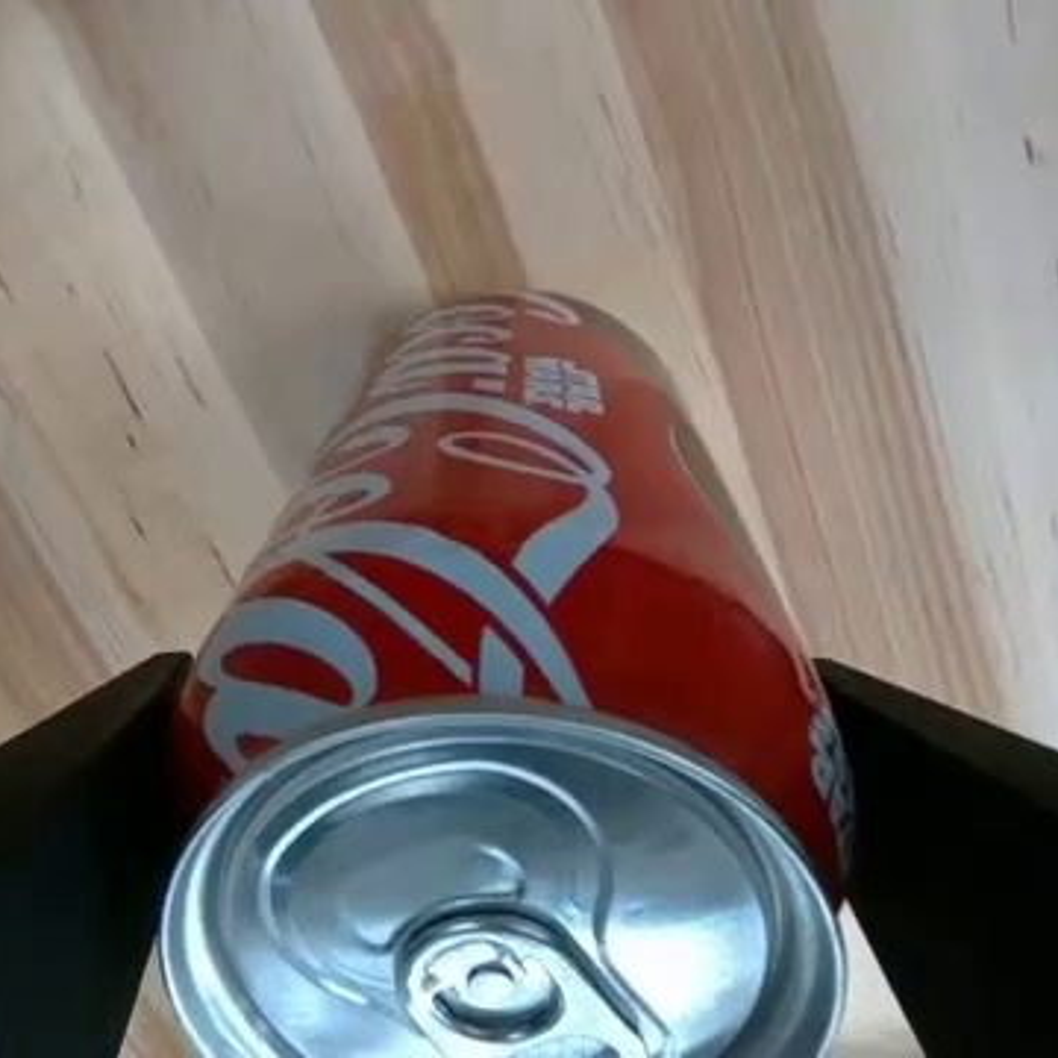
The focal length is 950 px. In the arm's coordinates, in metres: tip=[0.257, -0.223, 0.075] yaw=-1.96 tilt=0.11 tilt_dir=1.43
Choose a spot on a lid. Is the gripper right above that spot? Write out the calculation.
Lid: pixel (483, 883)
Going straight down, the gripper lands at: (519, 690)
Offset right in the image ≈ -0.002 m
Offset up in the image ≈ 0.006 m (as if seen from straight overhead; perspective puts the point's pixel below the landing spot)
Image right, in the arm's axes = (cos(yaw), sin(yaw)) = (cos(-1.96), sin(-1.96)) = (-0.379, -0.925)
Image up, in the arm's axes = (-sin(yaw), cos(yaw)) = (0.925, -0.379)
Move = offset right × image right + offset up × image up = -0.002 × (-0.379, -0.925) + 0.006 × (0.925, -0.379) = (0.006, 0.000) m
Goal = tip + move = (0.257, -0.223) + (0.006, 0.000) = (0.263, -0.223) m
Distance to move = √(0.006² + 0.000²) = 0.006 m
Lined up (within 0.02 m)? 0.006 < 0.02, so yes
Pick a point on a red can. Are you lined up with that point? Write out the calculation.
Red can: pixel (509, 556)
Going straight down, the gripper lands at: (519, 690)
Offset right in the image ≈ -0.001 m
Offset up in the image ≈ 0.027 m
Image right, in the arm's axes = (cos(yaw), sin(yaw)) = (cos(-1.96), sin(-1.96)) = (-0.379, -0.925)
Image up, in the arm's axes = (-sin(yaw), cos(yaw)) = (0.925, -0.379)
Move = offset right × image right + offset up × image up = -0.001 × (-0.379, -0.925) + 0.027 × (0.925, -0.379) = (0.025, -0.009) m
Goal = tip + move = (0.257, -0.223) + (0.025, -0.009) = (0.282, -0.232) m
Distance to move = √(0.025² + (-0.009)²) = 0.027 m
Lined up (within 0.02 m)? 0.027 ≥ 0.02, so no
